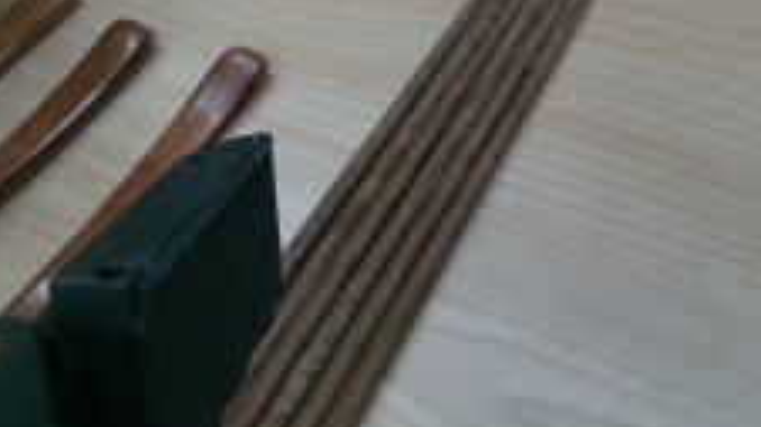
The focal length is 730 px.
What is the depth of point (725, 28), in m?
0.219
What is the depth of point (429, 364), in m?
0.167
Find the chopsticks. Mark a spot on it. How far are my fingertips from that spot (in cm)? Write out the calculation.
Where the fingertips would meet: at (537, 170), depth ≈ 11.2 cm
Chopsticks: at (442, 163), depth ≈ 19.4 cm
Forward = object depth − fingertip depth = 19.4 − 11.2 = 8.2 cm
Right of the fingertips ≈ -1.8 cm
Down from the fingertips ≈ 0.3 cm
Straight-line distance = √(forward² + right² + down²) = √(8.2² + (-1.8)² + 0.3²) = 8.4 cm
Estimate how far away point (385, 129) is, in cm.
20.1
